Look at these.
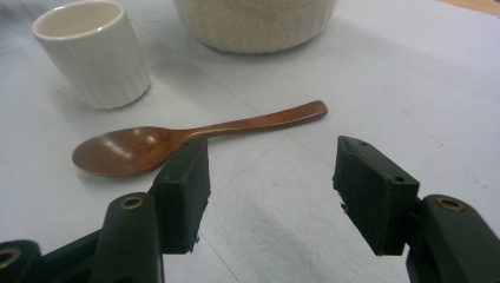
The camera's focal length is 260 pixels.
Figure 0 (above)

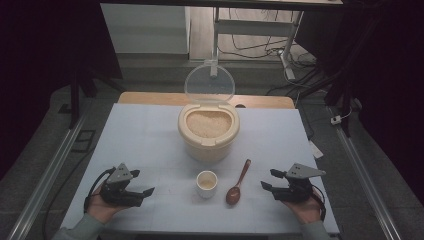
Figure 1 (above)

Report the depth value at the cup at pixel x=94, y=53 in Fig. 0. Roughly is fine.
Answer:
178 mm.
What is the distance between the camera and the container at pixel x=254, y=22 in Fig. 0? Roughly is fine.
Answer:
216 mm.
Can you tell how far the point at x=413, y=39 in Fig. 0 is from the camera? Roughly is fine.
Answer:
269 mm.
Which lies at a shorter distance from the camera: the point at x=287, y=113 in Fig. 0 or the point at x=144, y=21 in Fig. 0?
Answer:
The point at x=287, y=113 in Fig. 0.
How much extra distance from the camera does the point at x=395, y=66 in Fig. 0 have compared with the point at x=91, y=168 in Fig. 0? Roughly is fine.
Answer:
66 mm.
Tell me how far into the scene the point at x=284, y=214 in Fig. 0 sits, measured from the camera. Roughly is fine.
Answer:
156 mm.
